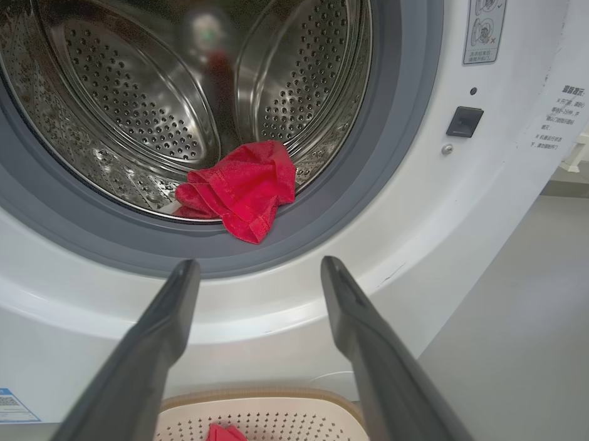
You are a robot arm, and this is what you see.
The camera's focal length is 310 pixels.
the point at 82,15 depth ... 0.459 m.
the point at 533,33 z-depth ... 0.215 m.
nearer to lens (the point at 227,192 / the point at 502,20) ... The point at 502,20.
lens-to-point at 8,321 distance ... 0.259 m.
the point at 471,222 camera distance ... 0.293 m.
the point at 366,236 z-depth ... 0.307 m.
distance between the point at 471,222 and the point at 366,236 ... 0.094 m.
